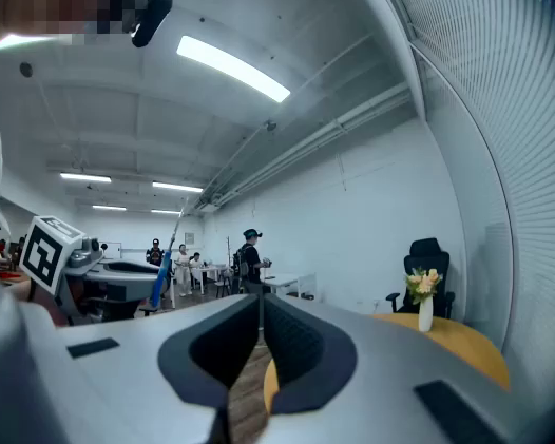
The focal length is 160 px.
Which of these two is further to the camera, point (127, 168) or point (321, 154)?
point (127, 168)

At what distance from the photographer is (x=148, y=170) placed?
3.661 metres

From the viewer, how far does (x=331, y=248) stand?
8.387ft

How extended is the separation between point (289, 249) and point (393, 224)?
189.8 centimetres

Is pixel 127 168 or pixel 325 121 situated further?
pixel 127 168

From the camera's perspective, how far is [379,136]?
200.0cm

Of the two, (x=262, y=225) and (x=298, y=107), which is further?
(x=262, y=225)

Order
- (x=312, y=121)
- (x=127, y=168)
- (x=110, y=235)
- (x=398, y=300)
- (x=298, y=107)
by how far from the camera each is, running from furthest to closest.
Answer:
(x=110, y=235) → (x=127, y=168) → (x=312, y=121) → (x=298, y=107) → (x=398, y=300)

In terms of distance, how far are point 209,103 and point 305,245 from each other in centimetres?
308.2

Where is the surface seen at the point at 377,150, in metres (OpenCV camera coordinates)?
(1.469, -1.021, 2.041)

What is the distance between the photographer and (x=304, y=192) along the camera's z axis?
3.006 m

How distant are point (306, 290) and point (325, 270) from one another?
55.8 cm

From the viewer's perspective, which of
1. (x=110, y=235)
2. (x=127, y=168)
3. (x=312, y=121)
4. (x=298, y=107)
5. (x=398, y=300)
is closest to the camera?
(x=398, y=300)

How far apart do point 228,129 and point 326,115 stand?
201.0cm

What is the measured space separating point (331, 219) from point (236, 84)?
2680 millimetres

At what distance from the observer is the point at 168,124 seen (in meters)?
2.487

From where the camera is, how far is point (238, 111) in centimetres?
251.6

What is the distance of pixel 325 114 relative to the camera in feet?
7.959

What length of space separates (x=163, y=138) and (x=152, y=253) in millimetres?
2800

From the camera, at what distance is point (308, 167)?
9.664ft

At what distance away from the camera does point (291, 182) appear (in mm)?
3243

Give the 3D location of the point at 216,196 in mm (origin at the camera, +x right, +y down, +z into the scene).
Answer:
(-1946, -817, 4856)

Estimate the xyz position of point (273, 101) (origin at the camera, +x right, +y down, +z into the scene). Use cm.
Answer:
(-2.0, -212.1, 241.2)
